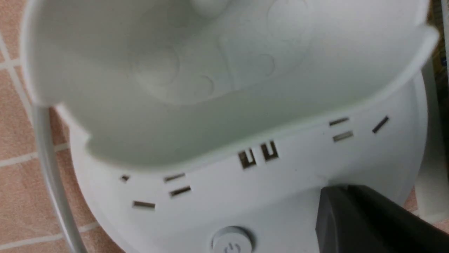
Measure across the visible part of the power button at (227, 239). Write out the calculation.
Physical size ≈ 1.5 cm
Opposite edges: (211, 239), (250, 239)
Size in pixels = 250 - 211 = 39 px
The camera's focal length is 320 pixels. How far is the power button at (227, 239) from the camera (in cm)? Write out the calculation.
Depth = focal length · physical size / size in pixels = 320 · 1.5 / 39 = 12.3 cm
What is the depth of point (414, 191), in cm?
15.5
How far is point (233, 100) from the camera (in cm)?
10.8
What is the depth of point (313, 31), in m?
0.110
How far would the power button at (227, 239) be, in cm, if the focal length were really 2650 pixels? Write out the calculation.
Depth = focal length · physical size / size in pixels = 2650 · 1.5 / 39 = 101.9 cm
